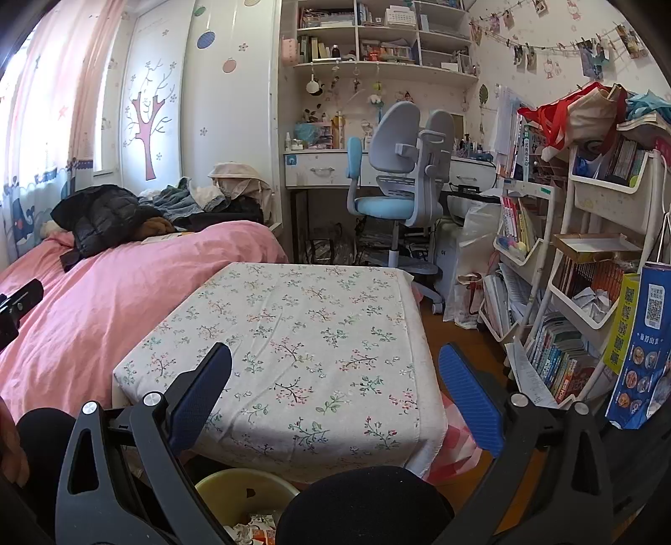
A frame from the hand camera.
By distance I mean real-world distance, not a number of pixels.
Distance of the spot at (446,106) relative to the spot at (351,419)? 2076 millimeters
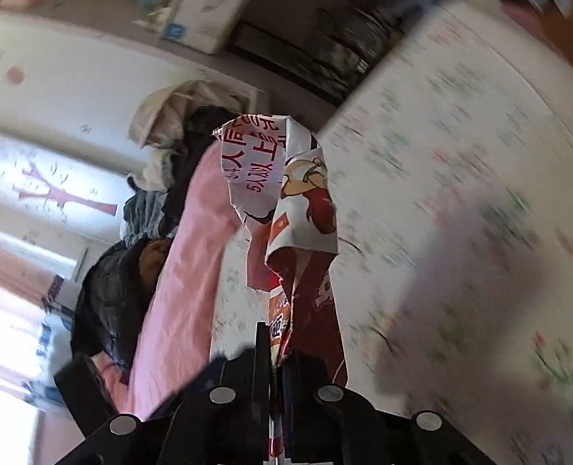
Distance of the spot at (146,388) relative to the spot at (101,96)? 1039 millimeters
